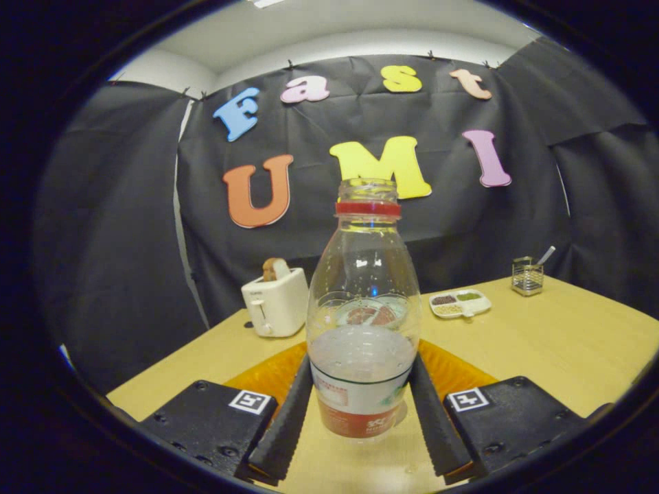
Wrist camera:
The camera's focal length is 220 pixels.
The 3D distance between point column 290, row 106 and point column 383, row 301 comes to 109.0 centimetres.
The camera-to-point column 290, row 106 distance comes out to 83.3 centimetres.
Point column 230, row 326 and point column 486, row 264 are 95.9 centimetres apart.
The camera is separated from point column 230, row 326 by 64.5 centimetres.
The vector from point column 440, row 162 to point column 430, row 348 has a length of 84.5 centimetres.
